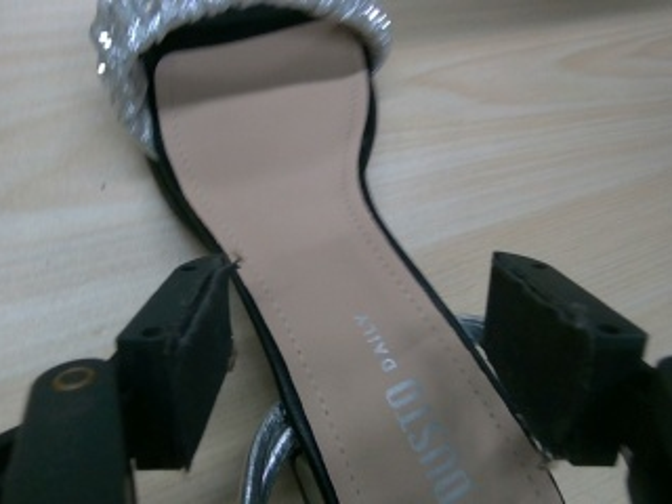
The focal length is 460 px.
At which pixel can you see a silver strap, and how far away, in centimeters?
(127, 59), 13.1 centimeters

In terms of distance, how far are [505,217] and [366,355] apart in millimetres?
97

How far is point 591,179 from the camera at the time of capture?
0.207 metres

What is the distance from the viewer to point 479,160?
0.192 meters

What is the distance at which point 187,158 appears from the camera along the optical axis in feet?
0.475

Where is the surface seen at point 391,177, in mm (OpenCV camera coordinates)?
(21, -29, 177)

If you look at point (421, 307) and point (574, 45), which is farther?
point (574, 45)

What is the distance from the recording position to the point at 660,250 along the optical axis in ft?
0.680

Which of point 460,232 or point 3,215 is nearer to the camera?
point 3,215

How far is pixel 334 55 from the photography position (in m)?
0.165

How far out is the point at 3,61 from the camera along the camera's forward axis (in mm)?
147

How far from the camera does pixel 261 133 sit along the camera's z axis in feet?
0.506

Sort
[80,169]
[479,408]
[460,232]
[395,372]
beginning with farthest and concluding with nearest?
1. [460,232]
2. [80,169]
3. [395,372]
4. [479,408]

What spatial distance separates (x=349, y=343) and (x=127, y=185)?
3.50 inches

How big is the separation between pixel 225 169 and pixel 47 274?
63 mm

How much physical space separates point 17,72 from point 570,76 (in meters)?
0.232

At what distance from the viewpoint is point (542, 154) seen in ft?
0.665

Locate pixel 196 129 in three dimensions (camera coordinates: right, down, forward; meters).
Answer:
(-0.046, -0.040, 0.148)
